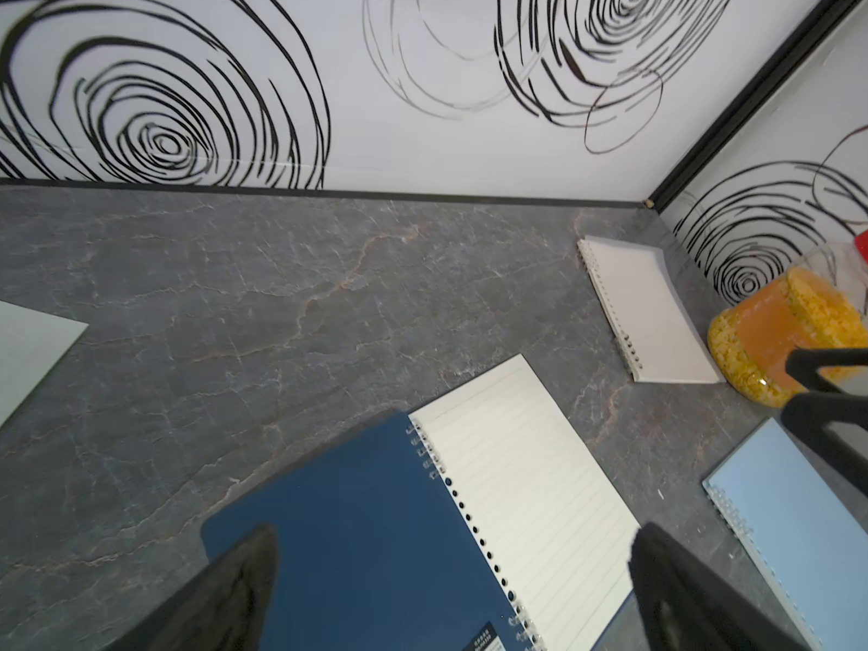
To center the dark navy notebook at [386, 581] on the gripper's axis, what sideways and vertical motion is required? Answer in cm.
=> 4.8 centimeters left, 16.7 centimeters down.
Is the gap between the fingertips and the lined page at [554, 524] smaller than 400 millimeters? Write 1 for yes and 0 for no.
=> 1
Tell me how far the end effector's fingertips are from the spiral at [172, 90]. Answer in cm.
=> ~42.0 centimeters.
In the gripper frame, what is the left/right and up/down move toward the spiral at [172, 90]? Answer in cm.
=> 25.2 centimeters left, 11.7 centimeters up.
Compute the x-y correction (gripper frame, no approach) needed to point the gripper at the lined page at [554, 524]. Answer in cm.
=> 8.1 centimeters right, 18.8 centimeters down.
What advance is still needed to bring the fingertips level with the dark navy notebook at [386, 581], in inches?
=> ~3.4 inches.
